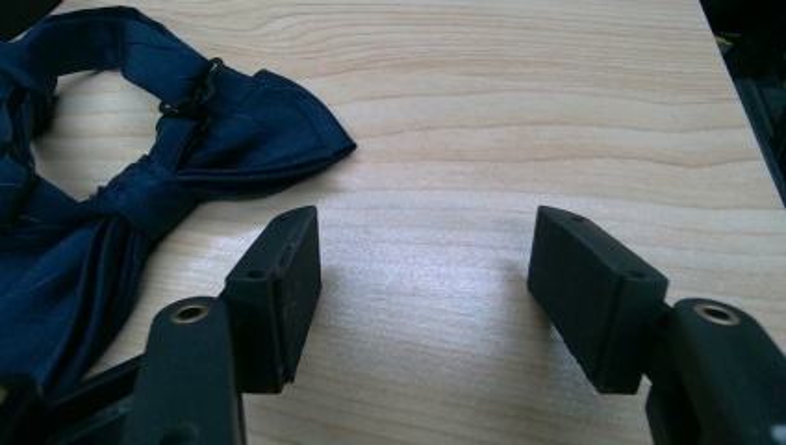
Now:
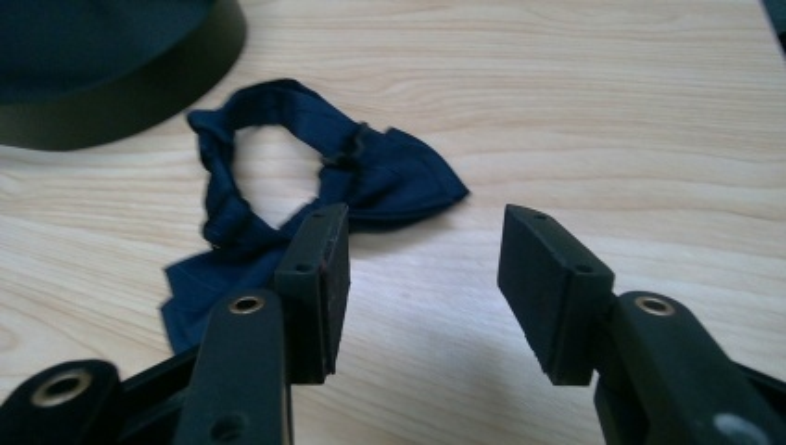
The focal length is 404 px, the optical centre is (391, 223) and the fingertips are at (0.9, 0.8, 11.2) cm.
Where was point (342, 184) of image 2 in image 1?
[181, 136]
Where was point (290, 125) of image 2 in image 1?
[122, 64]
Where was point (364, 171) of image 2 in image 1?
[214, 120]
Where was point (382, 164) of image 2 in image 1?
[242, 112]
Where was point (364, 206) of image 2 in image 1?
[216, 166]
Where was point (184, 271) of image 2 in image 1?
out of view
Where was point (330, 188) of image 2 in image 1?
[166, 141]
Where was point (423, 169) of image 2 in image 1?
[298, 119]
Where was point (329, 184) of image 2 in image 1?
[165, 137]
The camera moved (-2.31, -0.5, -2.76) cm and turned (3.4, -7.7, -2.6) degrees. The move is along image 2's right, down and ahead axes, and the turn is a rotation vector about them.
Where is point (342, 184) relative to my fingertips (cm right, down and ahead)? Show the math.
Same point in image 1: (181, 136)
Lens distortion: small
Corrected for the turn = (181, 136) rotated by (-3.4, 7.7, 2.6) degrees = (251, 157)
Parallax in x = 251 − 342 = -91 px
Pixels from centre = 251 − 391 = -140 px
Depth = (focal length × move right − pixels from centre × move ahead) / parallax = (404 × (-2.31) − (-140) × (-2.76)) / (-91) = (-933.24 − 386.4) / (-91) = -1319.64 / (-91) = 14.5 cm
Right of the camera = (x − centre x) × depth / focal length = (342 − 391) × 14.5 / 404 = -1.8 cm
Down from the camera = (y − centre y) × depth / focal length = (184 − 223) × 14.5 / 404 = -1.4 cm
From the fingertips = (right, down, depth) − fingertips = (-1.8, -1.4, 14.5) − (0.9, 0.8, 11.2) = (-2.7, -2.2, 3.3) cm
Would the fingertips close on that exact spot? no
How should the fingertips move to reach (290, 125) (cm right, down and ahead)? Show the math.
Same point in image 1: (122, 64)
Lens distortion: small
Corrected for the turn = (122, 64) rotated by (-3.4, 7.7, 2.6) degrees = (205, 92)
Parallax in x = 205 − 290 = -85 px
Pixels from centre = 205 − 391 = -186 px
Depth = (focal length × move right − pixels from centre × move ahead) / parallax = (404 × (-2.31) − (-186) × (-2.76)) / (-85) = (-933.24 − 513.36) / (-85) = -1446.6 / (-85) = 17.0 cm
Right of the camera = (x − centre x) × depth / focal length = (290 − 391) × 17.0 / 404 = -4.2 cm
Down from the camera = (y − centre y) × depth / focal length = (125 − 223) × 17.0 / 404 = -4.1 cm
From the fingertips = (right, down, depth) − fingertips = (-4.2, -4.1, 17.0) − (0.9, 0.8, 11.2) = (-5.1, -4.9, 5.8) cm
Would the fingertips close on that exact spot? no
